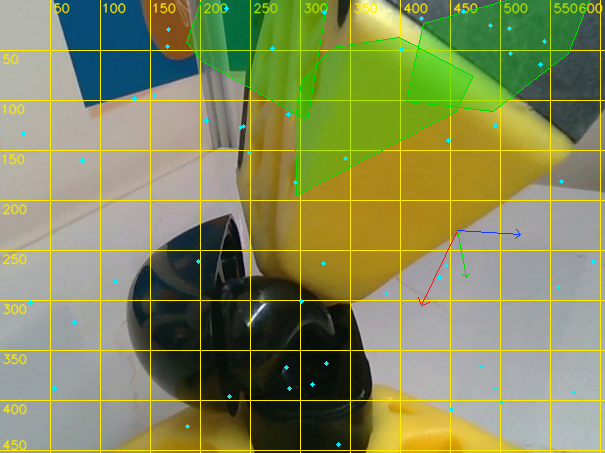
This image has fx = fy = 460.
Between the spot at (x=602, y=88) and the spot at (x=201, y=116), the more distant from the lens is the spot at (x=201, y=116).
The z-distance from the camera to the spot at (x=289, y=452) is 6.9 cm.
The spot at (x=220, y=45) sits 82.2 cm from the camera.
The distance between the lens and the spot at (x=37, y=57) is 57.2 cm.
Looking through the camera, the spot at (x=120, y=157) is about 70.5 cm away.
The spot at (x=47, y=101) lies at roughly 59.1 cm from the camera.
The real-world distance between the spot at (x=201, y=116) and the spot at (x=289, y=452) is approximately 84.1 cm.
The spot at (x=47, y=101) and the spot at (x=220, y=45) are 33.5 cm apart.
